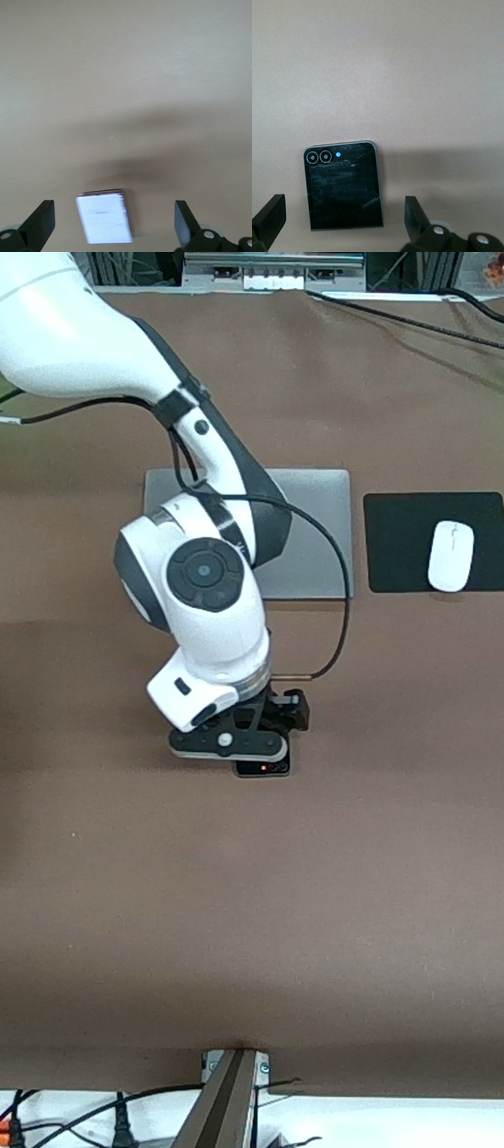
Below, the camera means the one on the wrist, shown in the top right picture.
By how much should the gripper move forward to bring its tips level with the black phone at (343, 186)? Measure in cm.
approx. 3.4 cm
